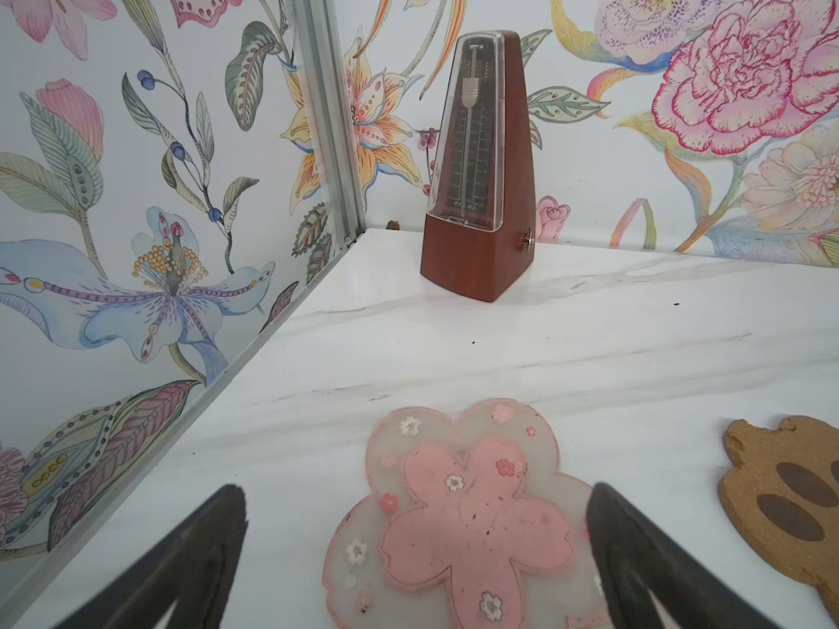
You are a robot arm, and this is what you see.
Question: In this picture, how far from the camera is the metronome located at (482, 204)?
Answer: Its depth is about 12.4 in.

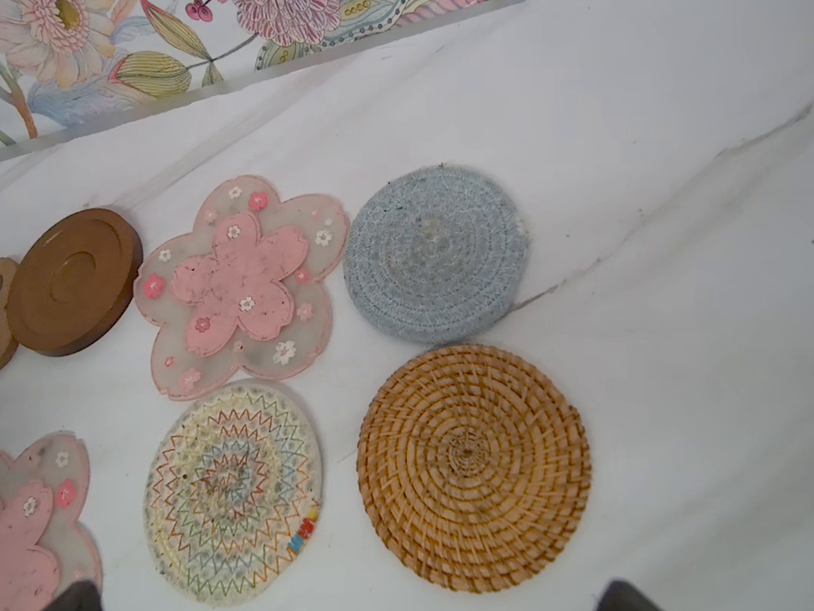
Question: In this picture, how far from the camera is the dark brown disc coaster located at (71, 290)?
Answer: Its depth is about 14.3 in.

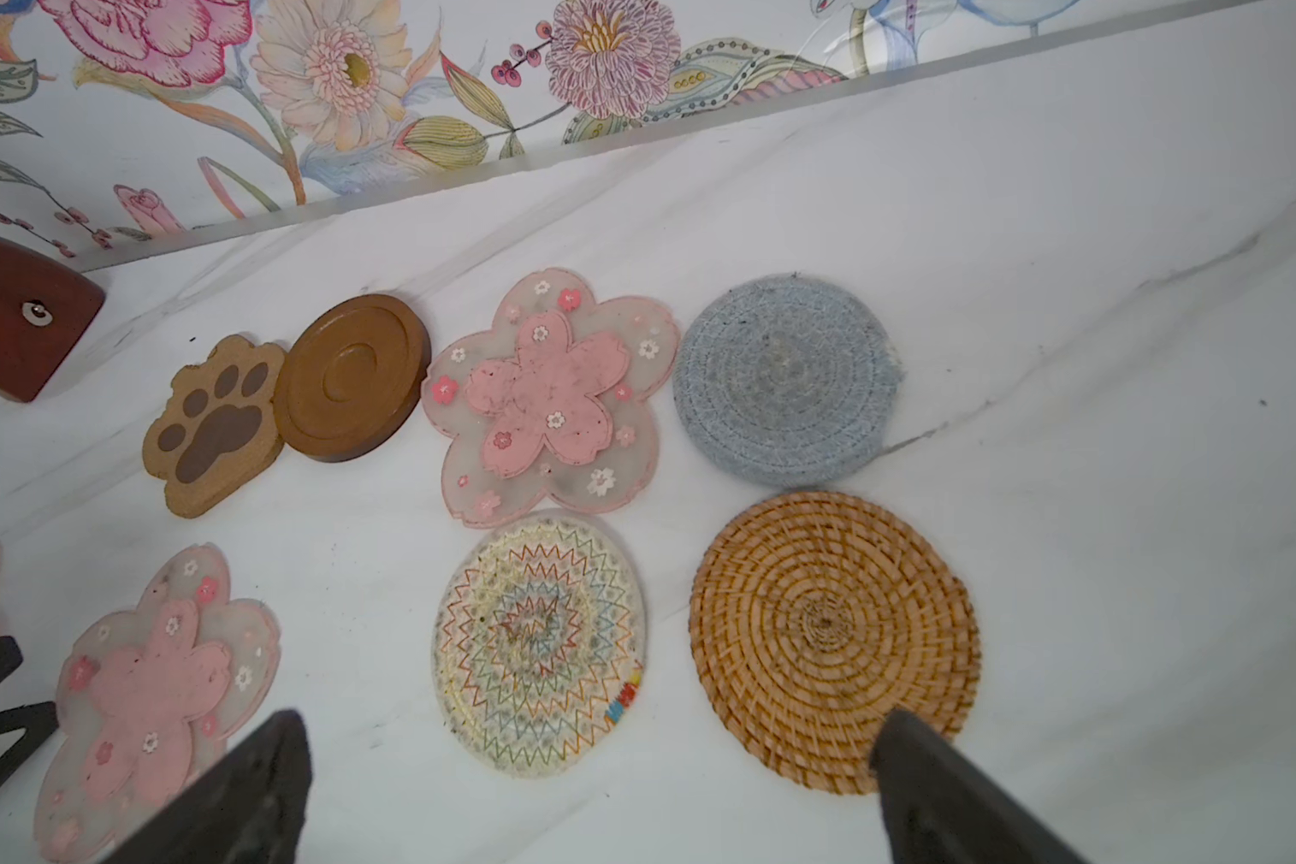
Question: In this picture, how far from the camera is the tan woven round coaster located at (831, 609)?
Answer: Its depth is about 9.2 in.

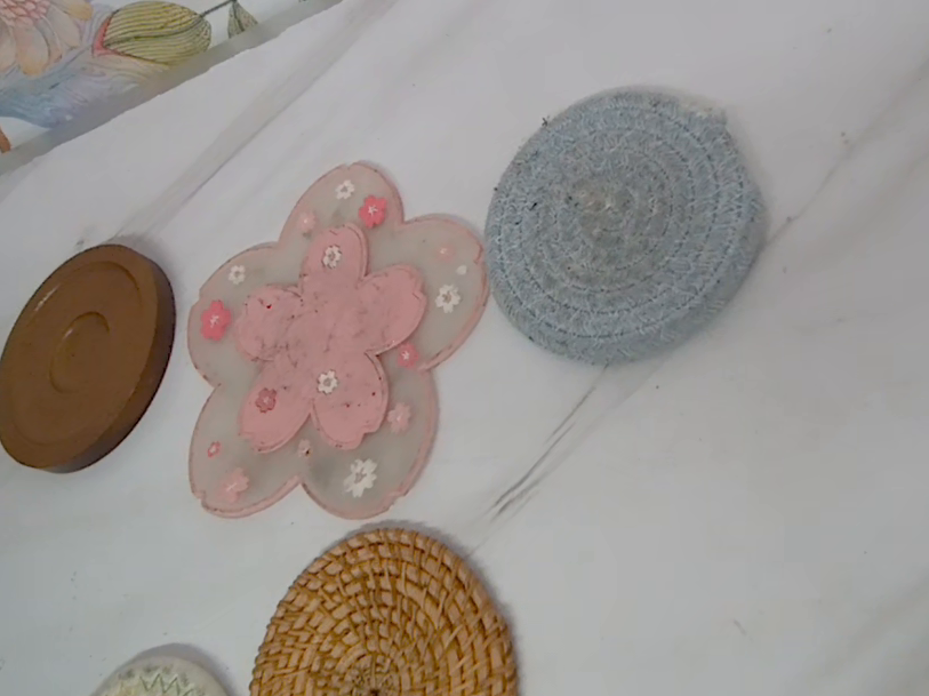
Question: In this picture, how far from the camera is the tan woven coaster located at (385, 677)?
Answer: Its depth is about 10.4 in.

